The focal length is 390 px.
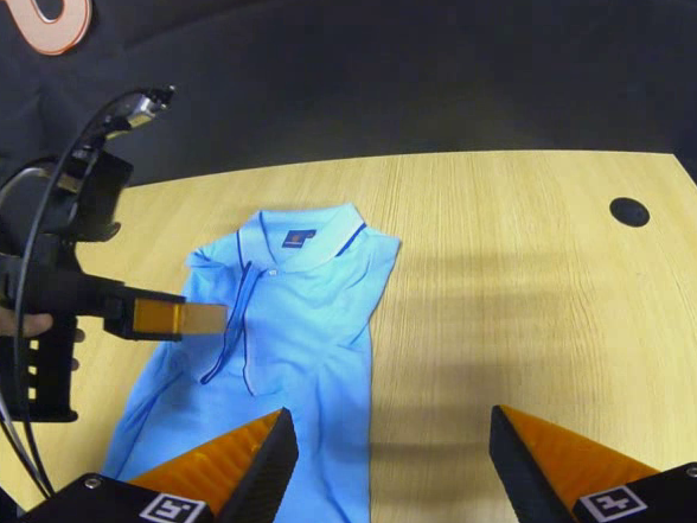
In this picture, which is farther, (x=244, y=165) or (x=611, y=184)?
(x=244, y=165)

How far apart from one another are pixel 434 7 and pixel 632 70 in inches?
10.63

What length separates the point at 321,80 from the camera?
450 mm

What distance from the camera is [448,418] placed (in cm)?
29.0

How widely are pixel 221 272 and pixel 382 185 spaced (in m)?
0.260

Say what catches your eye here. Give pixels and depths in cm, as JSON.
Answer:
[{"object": "shirt", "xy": [287, 338], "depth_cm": 38.0}]

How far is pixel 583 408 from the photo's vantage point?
259 mm

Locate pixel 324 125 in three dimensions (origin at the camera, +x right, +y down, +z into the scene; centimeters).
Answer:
(-3.9, -22.7, 52.7)

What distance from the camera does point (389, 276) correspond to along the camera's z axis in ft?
1.360

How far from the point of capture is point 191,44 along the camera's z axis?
16.06 inches

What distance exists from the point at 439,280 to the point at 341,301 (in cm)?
10.7

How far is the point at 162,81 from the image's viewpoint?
18.46 inches

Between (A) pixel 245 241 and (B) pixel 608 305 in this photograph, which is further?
(A) pixel 245 241

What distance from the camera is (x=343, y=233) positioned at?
469 millimetres

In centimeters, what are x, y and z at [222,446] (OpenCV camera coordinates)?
(-4.7, 7.6, 11.8)

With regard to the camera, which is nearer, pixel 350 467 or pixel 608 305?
pixel 350 467

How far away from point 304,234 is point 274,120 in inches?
8.25

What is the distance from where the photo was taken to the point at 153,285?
1.643 feet
